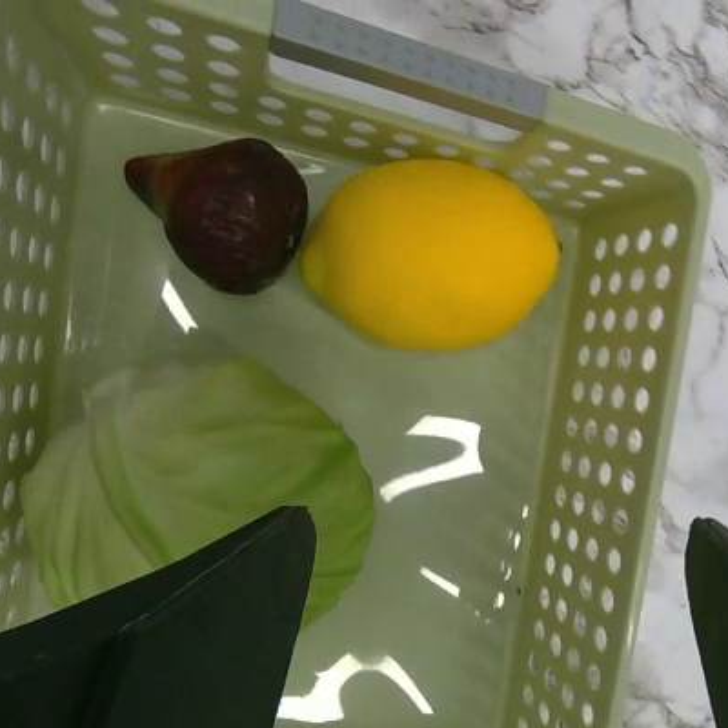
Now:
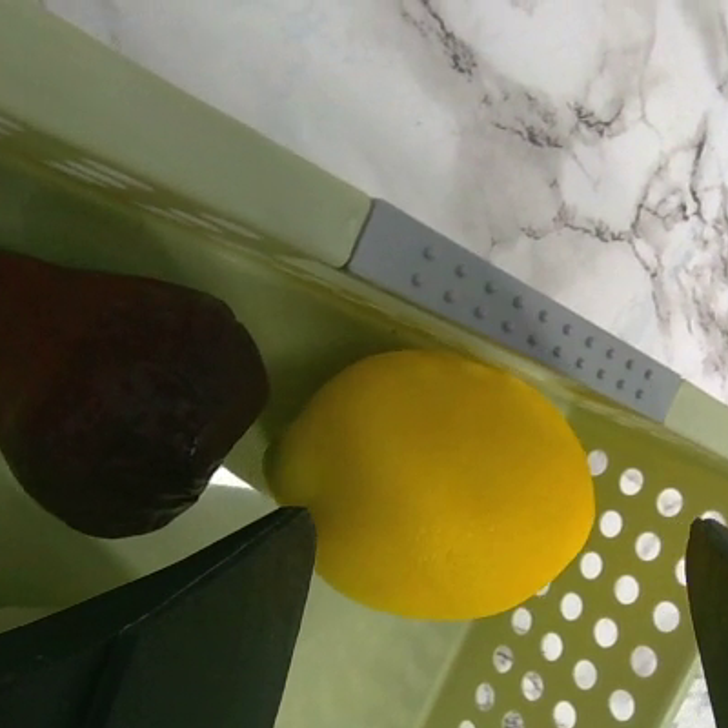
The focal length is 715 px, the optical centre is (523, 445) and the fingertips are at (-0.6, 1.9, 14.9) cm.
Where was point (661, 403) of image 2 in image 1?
[534, 104]
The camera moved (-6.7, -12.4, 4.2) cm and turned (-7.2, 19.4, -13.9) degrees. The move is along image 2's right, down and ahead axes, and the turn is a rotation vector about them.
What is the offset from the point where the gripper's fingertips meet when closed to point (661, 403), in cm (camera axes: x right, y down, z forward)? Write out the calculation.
In image 1: (534, 104)
Lens distortion: small
With the camera's turn undone = (534, 104) rotated by (7.2, -19.4, 13.9) degrees = (383, -45)
Parallax in y = -45 - 403 = -448 px
Pixels from centre = -45 - 445 = -490 px
Depth = (focal length × move down - pixels from centre × move ahead) / parallax = (715 × (-12.4) - (-490) × 4.2) / (-448) = (-8866 - (-2058)) / (-448) = -6808 / (-448) = 15.2 cm
Right of the camera = (x - centre x) × depth / focal length = (661 - 523) × 15.2 / 715 = 2.9 cm
Down from the camera = (y - centre y) × depth / focal length = (403 - 445) × 15.2 / 715 = -0.9 cm
Offset = (right, down, depth) - fingertips = (2.9, -0.9, 15.2) - (-0.6, 1.9, 14.9) = (3.5, -2.8, 0.3) cm
Between the fingers? no
